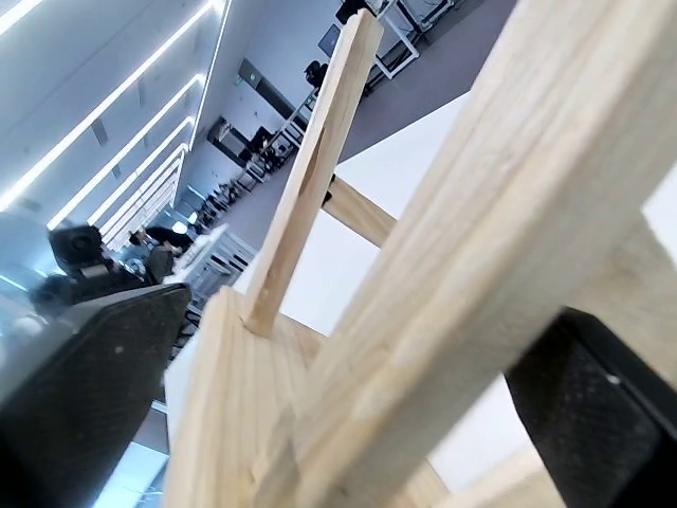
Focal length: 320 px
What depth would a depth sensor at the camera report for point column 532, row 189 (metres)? 0.053 m
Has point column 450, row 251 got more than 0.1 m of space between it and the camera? no
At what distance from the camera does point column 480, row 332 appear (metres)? 0.058 m
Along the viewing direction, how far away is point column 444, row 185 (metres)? 0.075 m
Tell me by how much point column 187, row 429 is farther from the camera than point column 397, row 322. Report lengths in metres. 0.070 m
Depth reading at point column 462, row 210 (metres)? 0.065 m
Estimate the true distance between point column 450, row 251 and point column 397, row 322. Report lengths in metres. 0.018 m
